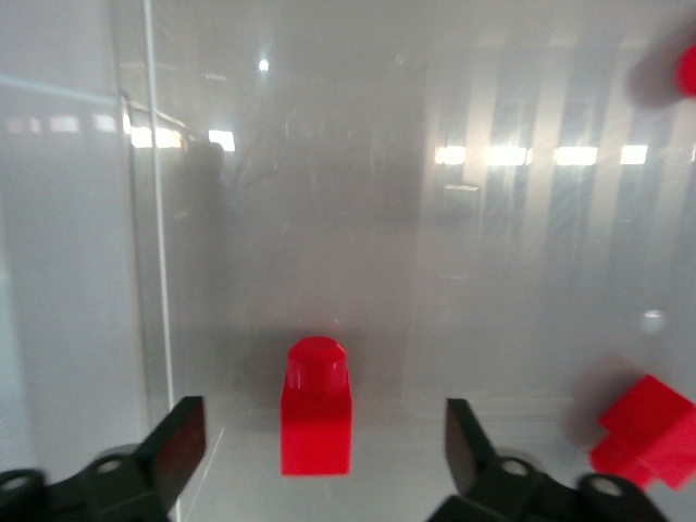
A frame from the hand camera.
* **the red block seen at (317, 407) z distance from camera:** 0.18 meters
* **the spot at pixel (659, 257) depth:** 0.21 meters
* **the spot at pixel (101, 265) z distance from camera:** 0.20 meters
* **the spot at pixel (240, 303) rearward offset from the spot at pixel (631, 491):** 0.11 meters
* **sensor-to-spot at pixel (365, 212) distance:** 0.20 meters
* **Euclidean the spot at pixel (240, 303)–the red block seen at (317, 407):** 0.06 meters
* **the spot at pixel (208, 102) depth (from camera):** 0.18 meters
